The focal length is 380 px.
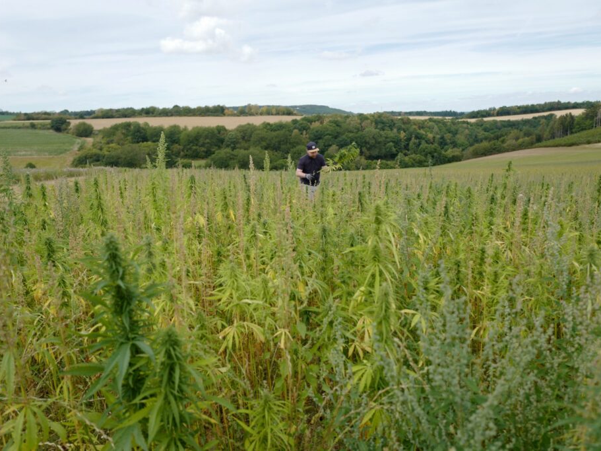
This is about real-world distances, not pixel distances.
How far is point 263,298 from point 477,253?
246 centimetres

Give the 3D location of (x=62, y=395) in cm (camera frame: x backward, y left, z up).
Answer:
(-237, 149, -107)

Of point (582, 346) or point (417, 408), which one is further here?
point (582, 346)

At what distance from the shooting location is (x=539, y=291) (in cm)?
362

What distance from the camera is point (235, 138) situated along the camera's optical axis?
32.3m

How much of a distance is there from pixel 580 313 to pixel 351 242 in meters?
2.35

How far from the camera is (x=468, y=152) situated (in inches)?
2351

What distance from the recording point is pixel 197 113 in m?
71.9

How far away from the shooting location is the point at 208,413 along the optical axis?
311 cm

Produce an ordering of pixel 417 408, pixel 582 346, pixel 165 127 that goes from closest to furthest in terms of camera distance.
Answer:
pixel 417 408
pixel 582 346
pixel 165 127

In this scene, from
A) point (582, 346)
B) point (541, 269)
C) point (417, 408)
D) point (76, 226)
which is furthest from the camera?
point (76, 226)

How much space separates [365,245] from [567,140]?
2735 inches

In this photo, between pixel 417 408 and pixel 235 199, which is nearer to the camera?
pixel 417 408

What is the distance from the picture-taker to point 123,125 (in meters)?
38.9

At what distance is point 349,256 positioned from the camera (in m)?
4.32

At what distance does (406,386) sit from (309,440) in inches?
43.1

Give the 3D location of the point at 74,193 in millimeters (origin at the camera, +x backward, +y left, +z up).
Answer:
(-8255, 4923, 705)

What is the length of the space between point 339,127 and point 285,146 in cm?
1024

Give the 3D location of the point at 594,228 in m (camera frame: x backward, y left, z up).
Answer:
(-4.88, -3.81, -0.04)

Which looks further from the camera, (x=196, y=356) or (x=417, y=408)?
(x=196, y=356)

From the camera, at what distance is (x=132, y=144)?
25.6 meters

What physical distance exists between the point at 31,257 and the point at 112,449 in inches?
119

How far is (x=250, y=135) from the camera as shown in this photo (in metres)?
33.2
